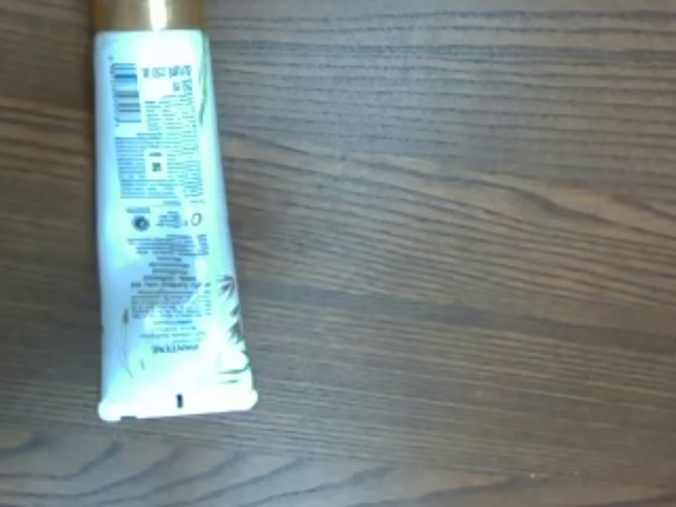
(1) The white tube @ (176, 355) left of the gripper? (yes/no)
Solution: yes
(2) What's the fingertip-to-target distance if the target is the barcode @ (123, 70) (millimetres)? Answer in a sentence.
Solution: The Euclidean distance from the gripper fingertips to the barcode @ (123, 70) is 226 millimetres.
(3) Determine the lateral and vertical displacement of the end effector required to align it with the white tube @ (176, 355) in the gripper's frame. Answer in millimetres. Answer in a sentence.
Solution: The sideways and vertical offset from the gripper's axis to the white tube @ (176, 355) is 68 millimetres left and 147 millimetres down.
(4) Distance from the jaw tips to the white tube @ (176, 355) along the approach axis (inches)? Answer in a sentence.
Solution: Moving straight along its axis, the tool tip reaches the level of the white tube @ (176, 355) after 7.2 inches.
